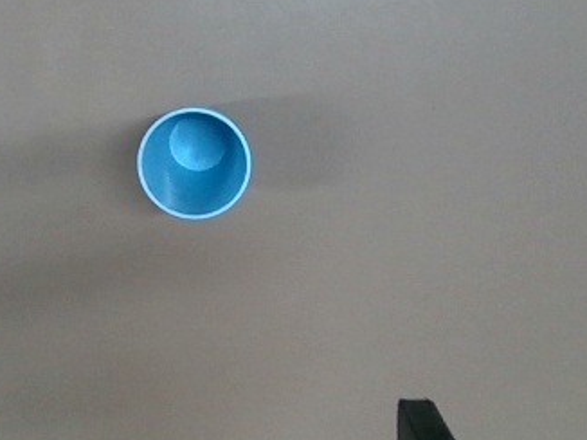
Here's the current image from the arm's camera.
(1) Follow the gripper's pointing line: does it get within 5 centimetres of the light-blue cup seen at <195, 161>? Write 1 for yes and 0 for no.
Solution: 1
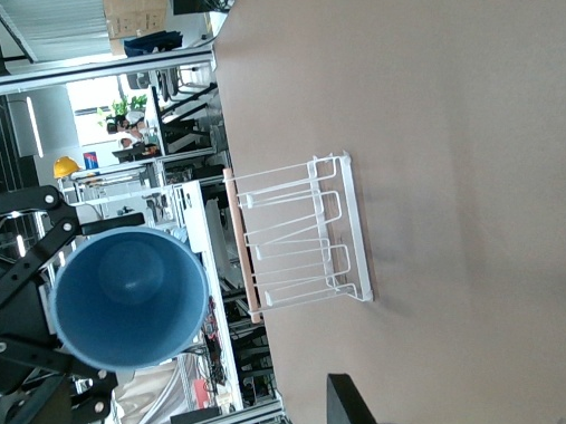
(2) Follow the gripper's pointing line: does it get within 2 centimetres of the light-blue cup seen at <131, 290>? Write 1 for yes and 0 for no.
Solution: 0
